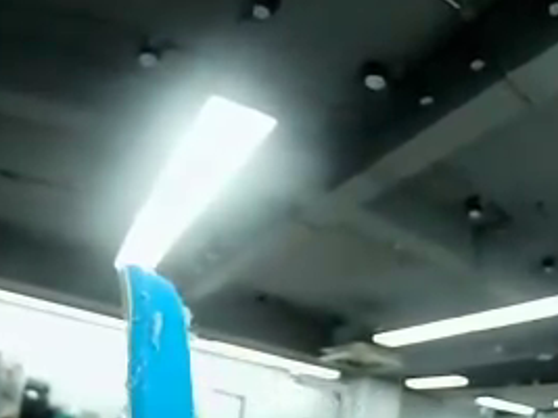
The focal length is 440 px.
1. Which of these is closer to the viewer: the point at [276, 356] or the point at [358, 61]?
the point at [358, 61]
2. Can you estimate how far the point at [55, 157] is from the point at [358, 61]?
approx. 2.4 m
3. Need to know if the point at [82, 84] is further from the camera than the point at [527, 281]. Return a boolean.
false
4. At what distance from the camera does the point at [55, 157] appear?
approx. 3.2 m
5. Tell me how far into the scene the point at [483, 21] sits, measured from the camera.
approx. 1.8 m
